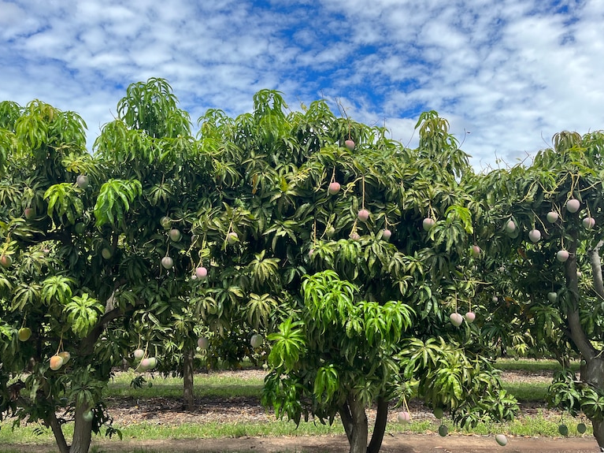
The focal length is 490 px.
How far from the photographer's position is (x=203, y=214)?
12.2 feet

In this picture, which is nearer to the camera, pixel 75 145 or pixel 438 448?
pixel 75 145

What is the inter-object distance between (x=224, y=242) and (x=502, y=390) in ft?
7.78

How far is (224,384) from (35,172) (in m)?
8.54

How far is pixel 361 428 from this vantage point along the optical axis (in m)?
4.18

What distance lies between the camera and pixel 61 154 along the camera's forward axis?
154 inches

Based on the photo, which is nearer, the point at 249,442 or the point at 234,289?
the point at 234,289

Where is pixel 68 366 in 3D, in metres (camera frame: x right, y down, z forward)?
(-1.98, 1.18, 4.17)

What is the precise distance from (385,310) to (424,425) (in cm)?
520

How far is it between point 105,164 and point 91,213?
436mm

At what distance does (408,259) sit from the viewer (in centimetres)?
371

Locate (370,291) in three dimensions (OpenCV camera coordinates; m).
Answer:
(0.53, 0.50, 3.82)

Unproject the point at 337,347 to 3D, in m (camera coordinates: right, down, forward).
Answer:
(0.25, 0.84, 3.43)

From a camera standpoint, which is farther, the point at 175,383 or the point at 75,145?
the point at 175,383

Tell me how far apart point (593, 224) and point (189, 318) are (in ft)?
10.7

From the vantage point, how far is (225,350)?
510 cm

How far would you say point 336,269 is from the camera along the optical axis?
357cm

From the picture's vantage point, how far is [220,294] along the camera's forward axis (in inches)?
138

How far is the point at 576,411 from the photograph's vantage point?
13.8 feet

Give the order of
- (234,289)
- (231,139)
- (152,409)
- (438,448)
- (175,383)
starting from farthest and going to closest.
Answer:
(175,383) > (152,409) > (438,448) > (231,139) > (234,289)

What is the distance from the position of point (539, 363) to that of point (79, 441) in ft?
49.1

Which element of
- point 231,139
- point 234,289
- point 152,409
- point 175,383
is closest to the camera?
point 234,289

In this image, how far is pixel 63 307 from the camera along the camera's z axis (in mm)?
3564
